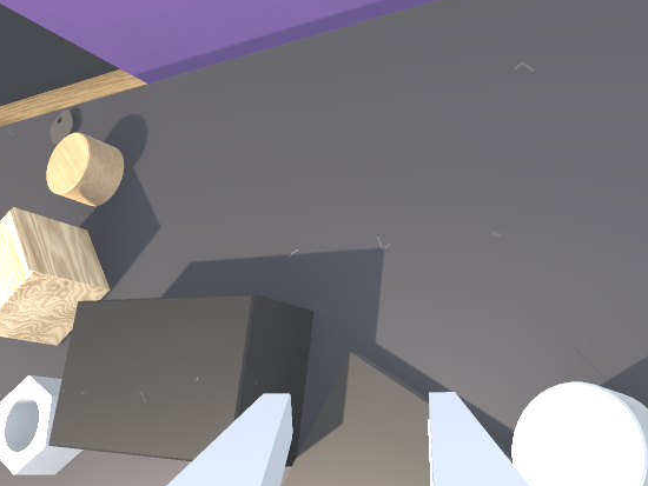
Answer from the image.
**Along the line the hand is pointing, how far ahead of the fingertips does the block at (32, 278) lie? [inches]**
7.1 inches

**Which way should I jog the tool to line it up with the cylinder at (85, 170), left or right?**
left

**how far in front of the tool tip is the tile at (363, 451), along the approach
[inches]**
3.6 inches

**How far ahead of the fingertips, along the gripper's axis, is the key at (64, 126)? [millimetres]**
289 millimetres

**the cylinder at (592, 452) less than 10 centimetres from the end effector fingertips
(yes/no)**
yes

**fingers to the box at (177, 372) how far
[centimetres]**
14.8 centimetres

